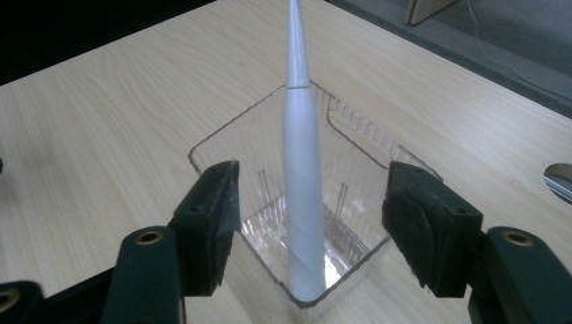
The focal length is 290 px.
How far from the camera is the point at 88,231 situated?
0.836 ft

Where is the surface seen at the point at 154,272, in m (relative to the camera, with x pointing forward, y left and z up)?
(0.055, 0.025, -0.021)

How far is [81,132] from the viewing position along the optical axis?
322mm

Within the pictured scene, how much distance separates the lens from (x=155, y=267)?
2.20 inches

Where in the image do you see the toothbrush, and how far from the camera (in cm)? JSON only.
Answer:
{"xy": [302, 203], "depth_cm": 17.6}

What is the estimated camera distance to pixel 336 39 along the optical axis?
0.406m

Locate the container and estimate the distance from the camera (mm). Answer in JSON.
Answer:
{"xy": [351, 169], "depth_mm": 194}

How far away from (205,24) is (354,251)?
388 millimetres

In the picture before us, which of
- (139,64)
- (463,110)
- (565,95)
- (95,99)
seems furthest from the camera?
(565,95)

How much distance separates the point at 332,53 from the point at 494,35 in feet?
5.095

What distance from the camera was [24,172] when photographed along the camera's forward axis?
0.969 ft

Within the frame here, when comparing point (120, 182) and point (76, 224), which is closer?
point (76, 224)

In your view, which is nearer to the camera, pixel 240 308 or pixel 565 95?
pixel 240 308

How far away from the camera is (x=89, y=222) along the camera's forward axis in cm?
26.0

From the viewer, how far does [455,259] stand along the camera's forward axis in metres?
0.070

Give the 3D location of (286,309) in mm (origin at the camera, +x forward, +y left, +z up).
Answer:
(212, -1, -107)

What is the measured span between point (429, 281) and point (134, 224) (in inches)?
9.83

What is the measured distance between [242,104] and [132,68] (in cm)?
17.0

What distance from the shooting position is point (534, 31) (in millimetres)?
1477
